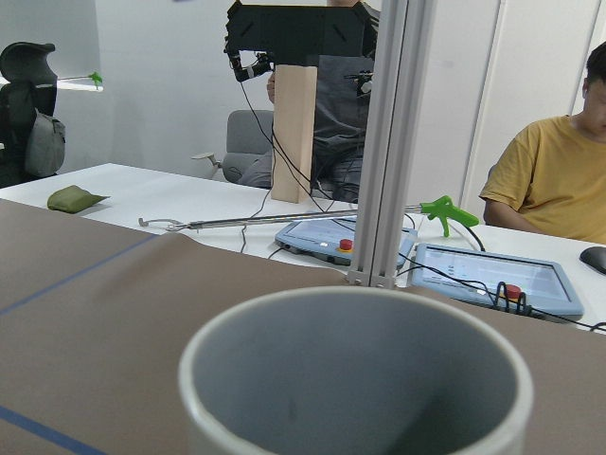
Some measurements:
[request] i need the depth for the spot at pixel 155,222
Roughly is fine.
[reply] Approximately 110 centimeters.
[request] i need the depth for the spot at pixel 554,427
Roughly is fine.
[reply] Approximately 41 centimeters.
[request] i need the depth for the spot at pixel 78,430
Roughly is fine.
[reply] Approximately 38 centimeters.
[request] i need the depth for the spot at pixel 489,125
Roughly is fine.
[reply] Approximately 228 centimeters.
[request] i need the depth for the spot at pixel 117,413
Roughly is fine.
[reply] Approximately 40 centimeters.
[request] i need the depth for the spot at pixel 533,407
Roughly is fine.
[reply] Approximately 43 centimeters.
